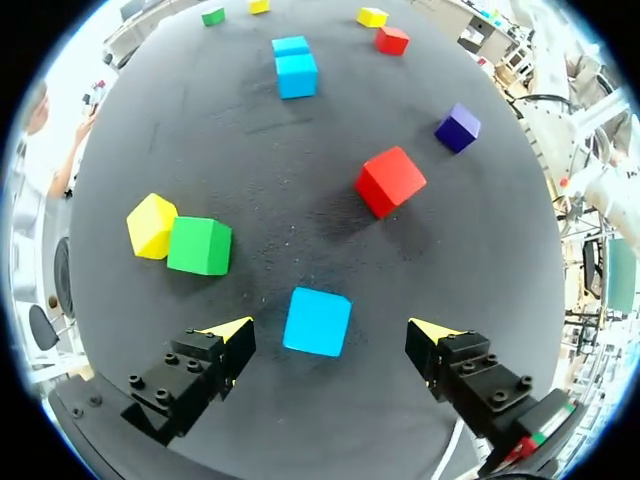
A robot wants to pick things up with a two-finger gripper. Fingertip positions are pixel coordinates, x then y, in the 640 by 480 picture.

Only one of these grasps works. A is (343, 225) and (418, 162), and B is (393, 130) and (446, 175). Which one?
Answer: A

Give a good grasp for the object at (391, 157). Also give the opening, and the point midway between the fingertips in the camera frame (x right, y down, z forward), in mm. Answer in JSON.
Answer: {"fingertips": [[351, 149], [417, 228]], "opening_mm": 71, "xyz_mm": [37, -39, 135]}

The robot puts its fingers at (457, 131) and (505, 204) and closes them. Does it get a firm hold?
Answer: No

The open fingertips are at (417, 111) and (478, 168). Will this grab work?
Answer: Yes

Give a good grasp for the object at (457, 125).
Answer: [[431, 114], [473, 150]]

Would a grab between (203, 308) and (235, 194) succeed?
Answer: Yes

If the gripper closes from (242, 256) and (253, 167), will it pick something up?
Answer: No

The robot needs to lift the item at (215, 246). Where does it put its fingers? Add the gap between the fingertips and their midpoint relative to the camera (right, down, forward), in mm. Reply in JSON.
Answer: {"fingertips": [[194, 308], [223, 190]], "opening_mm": 80, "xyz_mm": [-79, 3, 118]}

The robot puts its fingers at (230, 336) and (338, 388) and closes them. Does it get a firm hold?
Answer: No

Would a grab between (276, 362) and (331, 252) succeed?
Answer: Yes

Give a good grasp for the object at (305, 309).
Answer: [[272, 305], [358, 322]]

